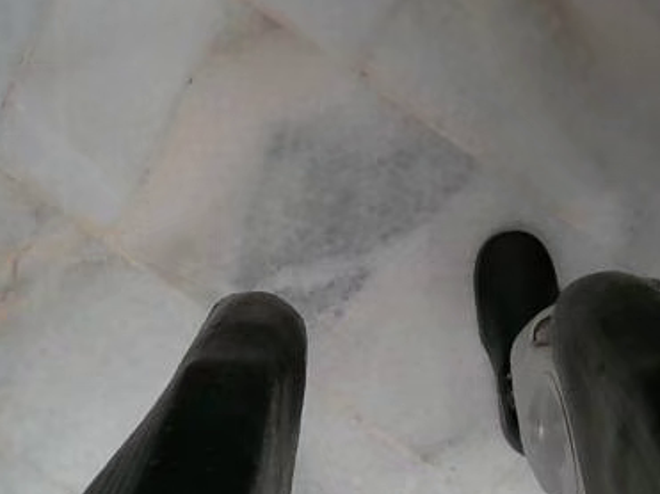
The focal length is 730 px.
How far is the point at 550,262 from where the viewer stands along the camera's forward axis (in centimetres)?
60.3

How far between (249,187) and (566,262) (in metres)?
0.286

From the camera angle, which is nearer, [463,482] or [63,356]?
[463,482]

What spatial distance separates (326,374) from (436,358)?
10.1 centimetres

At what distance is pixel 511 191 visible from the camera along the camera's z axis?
616 mm

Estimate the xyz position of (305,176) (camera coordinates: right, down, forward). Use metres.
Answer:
(-0.021, -0.061, 0.644)

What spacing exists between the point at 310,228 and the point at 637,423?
22.79 inches

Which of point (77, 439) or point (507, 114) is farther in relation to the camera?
point (77, 439)

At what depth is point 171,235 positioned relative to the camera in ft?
2.195

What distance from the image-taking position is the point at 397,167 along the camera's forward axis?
0.630 metres

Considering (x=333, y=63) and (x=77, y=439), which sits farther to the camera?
(x=77, y=439)

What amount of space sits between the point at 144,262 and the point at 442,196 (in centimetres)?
27.7

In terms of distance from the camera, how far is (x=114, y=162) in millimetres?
674

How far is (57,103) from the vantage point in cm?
68.0

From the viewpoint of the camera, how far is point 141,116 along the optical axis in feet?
2.187

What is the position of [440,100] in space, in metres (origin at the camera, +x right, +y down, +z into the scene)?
(0.095, -0.125, 0.622)

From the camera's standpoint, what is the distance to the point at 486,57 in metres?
0.615

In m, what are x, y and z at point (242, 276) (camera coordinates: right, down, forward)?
(-0.078, 0.027, 0.659)

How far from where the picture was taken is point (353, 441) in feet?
2.138

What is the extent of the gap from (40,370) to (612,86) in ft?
1.908

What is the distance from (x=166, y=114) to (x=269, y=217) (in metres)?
0.130
